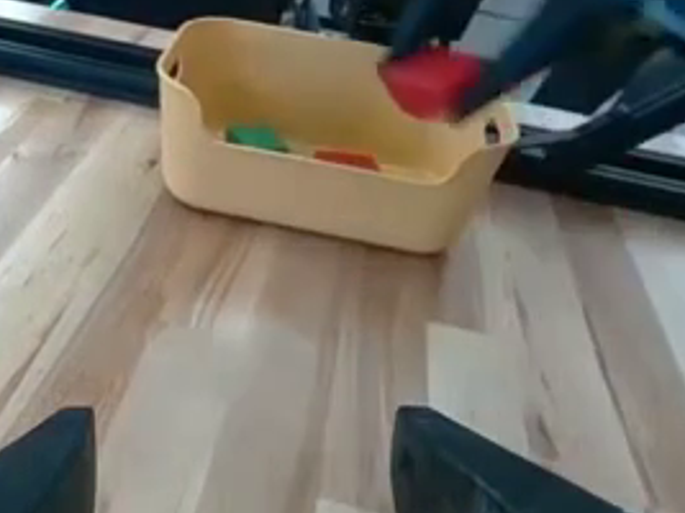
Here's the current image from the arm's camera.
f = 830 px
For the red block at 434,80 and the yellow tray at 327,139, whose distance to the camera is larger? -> The yellow tray
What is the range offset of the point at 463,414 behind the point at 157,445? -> 66 mm
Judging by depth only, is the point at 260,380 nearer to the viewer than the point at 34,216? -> Yes
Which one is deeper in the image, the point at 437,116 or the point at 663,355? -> The point at 663,355
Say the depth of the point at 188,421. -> 339 mm
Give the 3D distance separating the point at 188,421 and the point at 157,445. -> 19 mm
